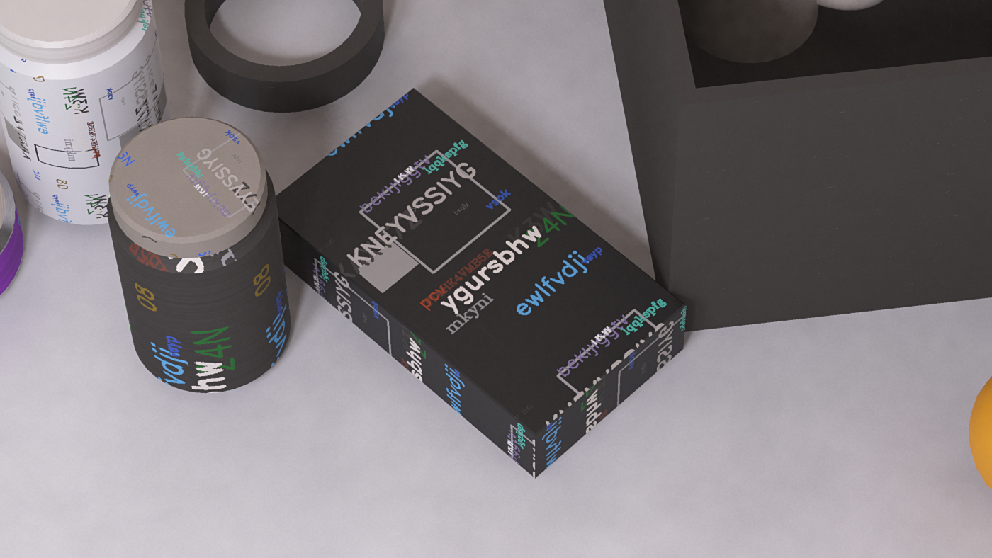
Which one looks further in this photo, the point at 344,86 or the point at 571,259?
the point at 344,86

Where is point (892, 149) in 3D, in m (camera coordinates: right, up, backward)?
(0.167, 0.054, -1.281)

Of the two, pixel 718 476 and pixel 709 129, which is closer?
pixel 709 129

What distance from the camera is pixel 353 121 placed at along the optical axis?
4.747 feet

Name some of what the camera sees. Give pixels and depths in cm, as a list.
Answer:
- jar (199, 254): 127.1 cm

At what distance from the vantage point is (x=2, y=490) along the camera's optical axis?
4.381 feet

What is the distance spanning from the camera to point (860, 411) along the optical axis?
1.353 meters

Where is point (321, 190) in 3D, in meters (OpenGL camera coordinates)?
(-0.079, 0.040, -1.378)

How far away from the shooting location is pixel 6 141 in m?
1.397

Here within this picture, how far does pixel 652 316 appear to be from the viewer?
1338mm

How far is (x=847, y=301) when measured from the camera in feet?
4.505

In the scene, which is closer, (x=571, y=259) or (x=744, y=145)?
(x=744, y=145)

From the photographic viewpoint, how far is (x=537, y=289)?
1.347 meters

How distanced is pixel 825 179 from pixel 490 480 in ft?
0.649

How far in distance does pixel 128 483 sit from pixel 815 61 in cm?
39.0

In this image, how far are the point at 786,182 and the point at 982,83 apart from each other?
9.5cm

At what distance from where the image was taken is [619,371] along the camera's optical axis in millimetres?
1331

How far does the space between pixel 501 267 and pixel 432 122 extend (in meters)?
0.087
